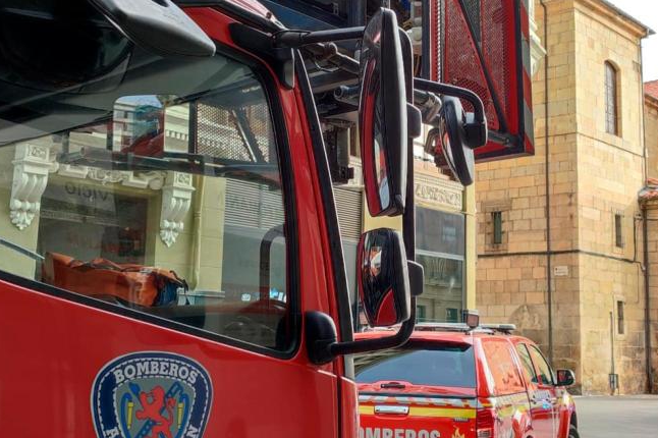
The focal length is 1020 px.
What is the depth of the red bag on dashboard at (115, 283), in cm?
243.0
